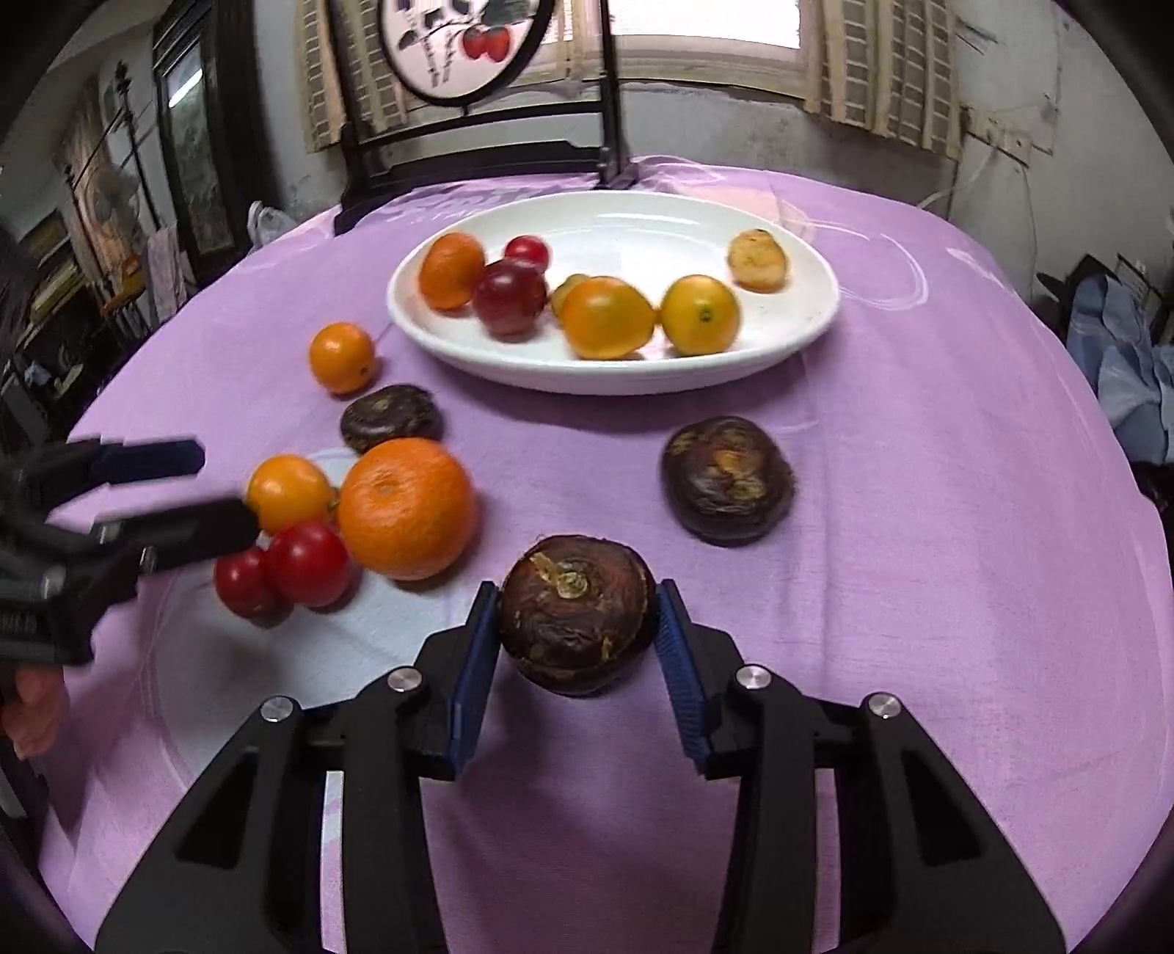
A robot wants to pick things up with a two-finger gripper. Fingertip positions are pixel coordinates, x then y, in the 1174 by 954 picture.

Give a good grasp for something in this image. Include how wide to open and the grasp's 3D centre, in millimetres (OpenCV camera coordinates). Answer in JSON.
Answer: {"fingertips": [[630, 458], [820, 509]], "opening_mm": 69, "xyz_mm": [48, 1, 148]}

